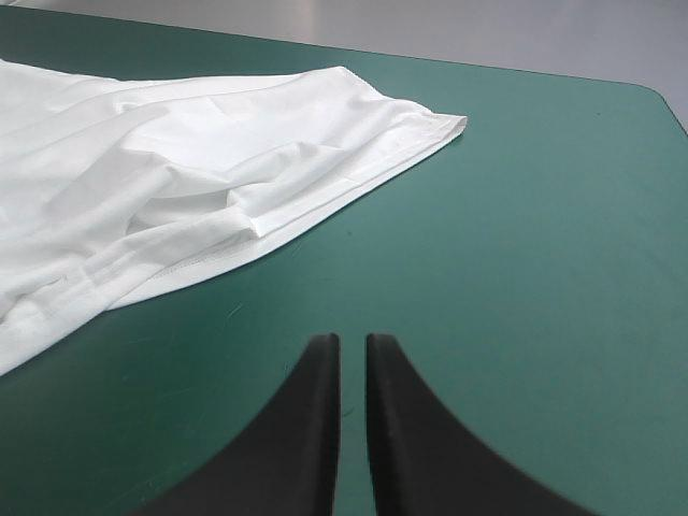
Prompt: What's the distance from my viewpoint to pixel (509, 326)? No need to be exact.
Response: Roughly 35 centimetres

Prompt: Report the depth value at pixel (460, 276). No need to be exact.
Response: Roughly 39 centimetres

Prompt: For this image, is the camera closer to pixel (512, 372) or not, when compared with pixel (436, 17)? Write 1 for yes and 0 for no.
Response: 1

